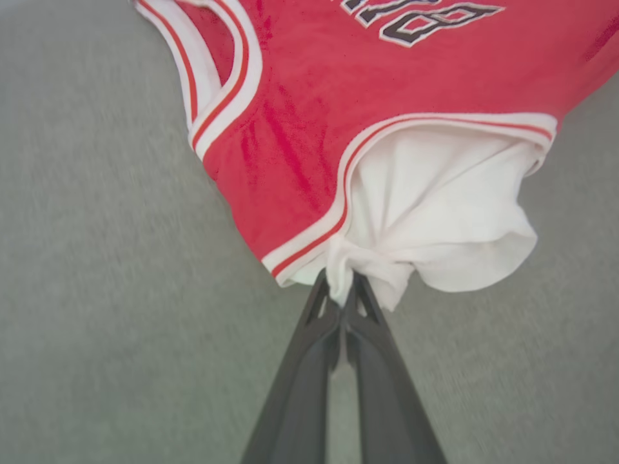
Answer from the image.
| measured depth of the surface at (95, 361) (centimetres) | 19.6 |
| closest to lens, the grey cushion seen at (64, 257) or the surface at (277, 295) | surface at (277, 295) |
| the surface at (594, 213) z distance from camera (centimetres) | 17.0 |
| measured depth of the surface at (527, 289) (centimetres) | 16.7 |
